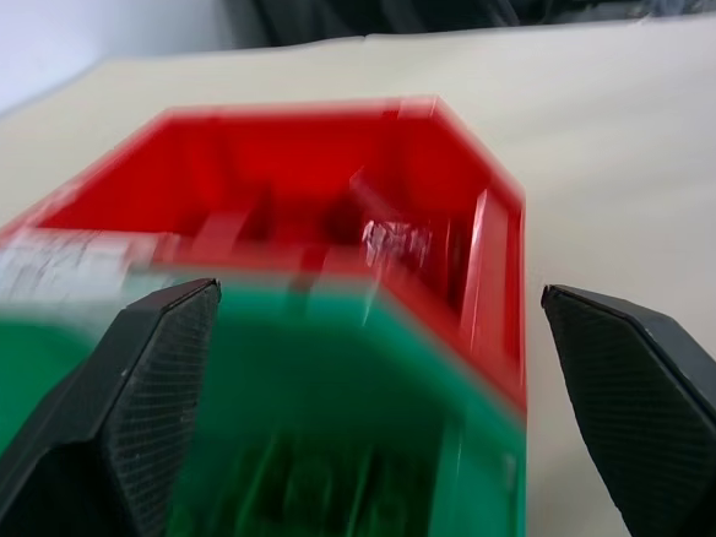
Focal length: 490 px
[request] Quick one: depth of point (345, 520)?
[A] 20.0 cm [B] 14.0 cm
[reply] B
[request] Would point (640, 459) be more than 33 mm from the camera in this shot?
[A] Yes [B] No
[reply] A
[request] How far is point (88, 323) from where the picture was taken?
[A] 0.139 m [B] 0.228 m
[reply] A
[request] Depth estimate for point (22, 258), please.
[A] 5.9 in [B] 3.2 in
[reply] A
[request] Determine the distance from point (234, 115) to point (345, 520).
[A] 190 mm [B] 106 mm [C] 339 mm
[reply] A
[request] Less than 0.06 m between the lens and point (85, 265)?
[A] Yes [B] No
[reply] B
